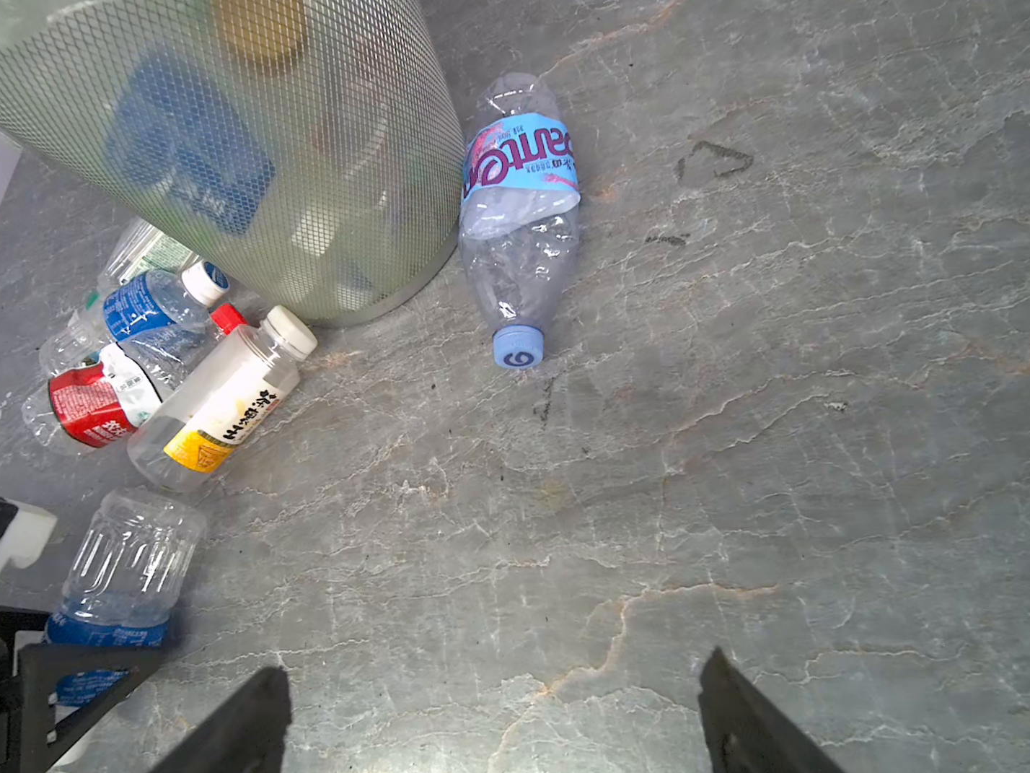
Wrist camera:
Q: Find the bin and give the pixel.
A: (319, 150)
Q: Longest visible extent of the yellow-labelled bottle, in centimeters?
A: ~15.4 centimeters
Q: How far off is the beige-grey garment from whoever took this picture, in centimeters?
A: not in frame
Q: Checking: how far is the blue-labelled bottle at (146, 307) from my camera right now, in centimeters?
A: ~39.8 centimeters
Q: Give a pixel on a red-labelled bottle, and its distance along the optical axis in centimeters.
A: (94, 405), 37.3 centimeters
